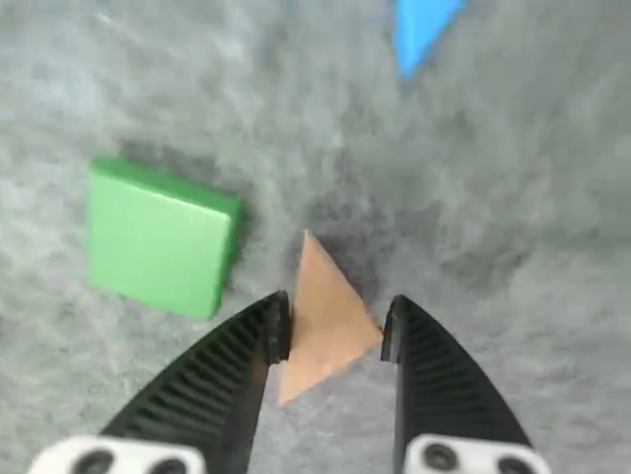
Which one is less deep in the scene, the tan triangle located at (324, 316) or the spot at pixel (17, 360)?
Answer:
the tan triangle located at (324, 316)
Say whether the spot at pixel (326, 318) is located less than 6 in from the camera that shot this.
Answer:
yes
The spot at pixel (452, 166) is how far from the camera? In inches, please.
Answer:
about 4 in
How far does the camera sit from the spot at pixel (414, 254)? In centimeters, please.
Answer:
about 12 cm
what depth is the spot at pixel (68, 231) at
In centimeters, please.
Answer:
about 12 cm
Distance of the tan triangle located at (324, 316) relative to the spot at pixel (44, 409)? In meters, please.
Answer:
about 0.11 m
